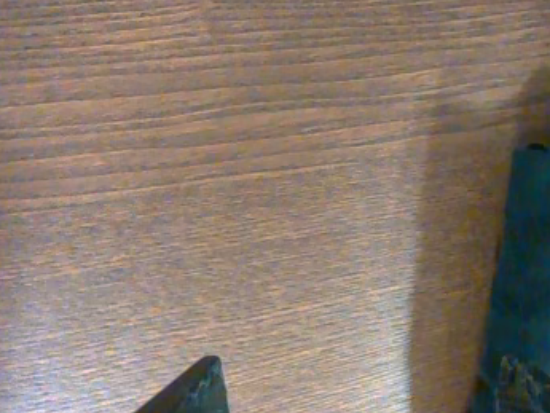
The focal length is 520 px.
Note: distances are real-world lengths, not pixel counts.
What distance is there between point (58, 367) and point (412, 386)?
136mm

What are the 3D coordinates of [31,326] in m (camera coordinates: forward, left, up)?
(0.200, 0.085, -0.042)

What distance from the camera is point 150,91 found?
0.625 feet

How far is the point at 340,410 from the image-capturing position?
213mm

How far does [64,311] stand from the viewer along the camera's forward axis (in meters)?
0.200

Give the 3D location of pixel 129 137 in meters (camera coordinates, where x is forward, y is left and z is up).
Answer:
(0.192, 0.050, 0.024)

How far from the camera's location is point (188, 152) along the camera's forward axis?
0.636 ft

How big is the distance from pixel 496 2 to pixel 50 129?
0.560 ft

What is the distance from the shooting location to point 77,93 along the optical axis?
7.45 inches

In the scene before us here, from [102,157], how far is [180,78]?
3.8 cm

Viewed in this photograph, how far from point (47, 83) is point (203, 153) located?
55 millimetres

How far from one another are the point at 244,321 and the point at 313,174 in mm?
62

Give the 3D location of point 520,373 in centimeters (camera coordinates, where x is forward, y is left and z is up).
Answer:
(7.8, -3.9, -2.7)

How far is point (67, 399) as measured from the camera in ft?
0.673

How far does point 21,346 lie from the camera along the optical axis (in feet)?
0.660

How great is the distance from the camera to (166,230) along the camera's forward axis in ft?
0.648

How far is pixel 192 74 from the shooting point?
190 mm
